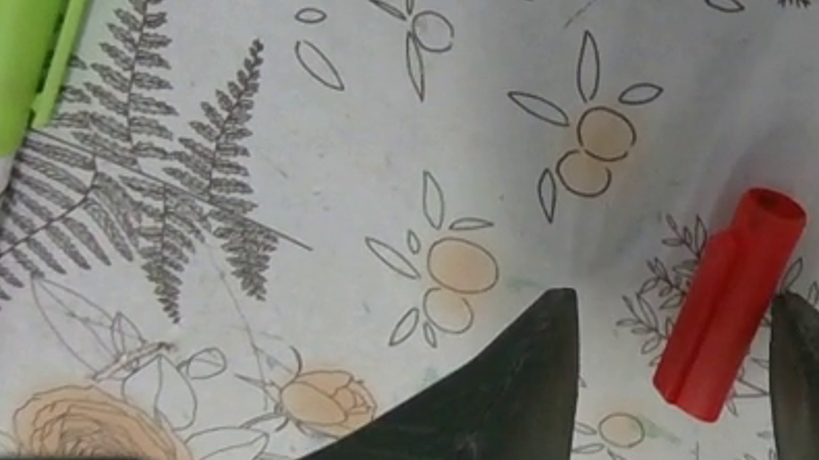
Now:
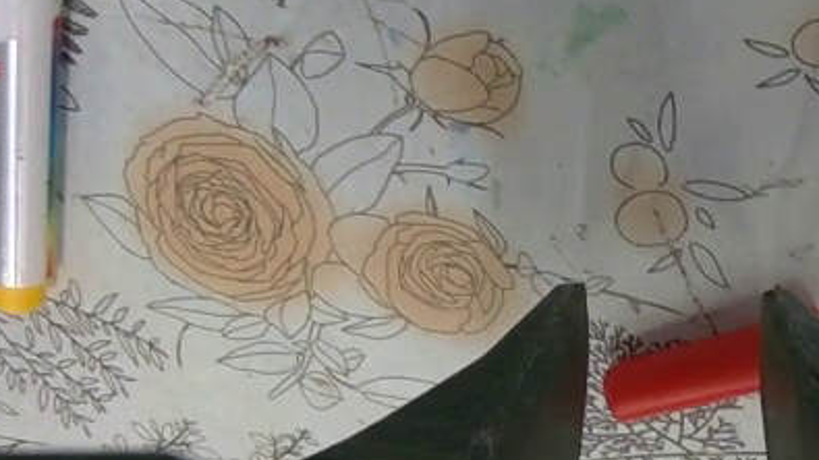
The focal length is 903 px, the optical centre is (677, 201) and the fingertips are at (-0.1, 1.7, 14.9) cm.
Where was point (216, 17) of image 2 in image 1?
[117, 320]
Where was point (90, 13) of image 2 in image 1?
[4, 296]
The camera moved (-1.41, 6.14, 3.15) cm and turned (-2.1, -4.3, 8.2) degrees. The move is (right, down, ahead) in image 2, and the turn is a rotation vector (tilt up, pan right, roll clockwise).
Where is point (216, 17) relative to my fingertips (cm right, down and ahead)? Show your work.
In image 1: (117, 320)
Lens distortion: small
With the camera's turn undone = (117, 320) rotated by (2.1, 4.3, -8.2) degrees = (228, 353)
Disparity in y = 353 - 17 = 336 px
Pixels from centre = 353 - 201 = 152 px
Depth = (focal length × move down - pixels from centre × move ahead) / disparity = (903 × 6.14 - 152 × 3.15) / 336 = (5544.42 - 478.8) / 336 = 5065.62 / 336 = 15.1 cm
Right of the camera = (x - centre x) × depth / focal length = (216 - 677) × 15.1 / 903 = -7.7 cm
Down from the camera = (y - centre y) × depth / focal length = (17 - 201) × 15.1 / 903 = -3.1 cm
From the fingertips = (right, down, depth) - fingertips = (-7.7, -3.1, 15.1) - (-0.1, 1.7, 14.9) = (-7.6, -4.8, 0.2) cm
Would the fingertips close on that exact spot? no
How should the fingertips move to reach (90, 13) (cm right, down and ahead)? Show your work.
In image 1: (4, 296)
Lens distortion: small
With the camera's turn undone = (4, 296) rotated by (2.1, 4.3, -8.2) degrees = (123, 344)
Disparity in y = 344 - 13 = 331 px
Pixels from centre = 344 - 201 = 143 px
Depth = (focal length × move down - pixels from centre × move ahead) / disparity = (903 × 6.14 - 143 × 3.15) / 331 = (5544.42 - 450.45) / 331 = 5093.97 / 331 = 15.4 cm
Right of the camera ≈ -10.2 cm
Down from the camera ≈ -3.3 cm
From the fingertips = (right, down, depth) - fingertips = (-10.2, -3.3, 15.4) - (-0.1, 1.7, 14.9) = (-10.1, -5.0, 0.5) cm
Would the fingertips close on that exact spot? no
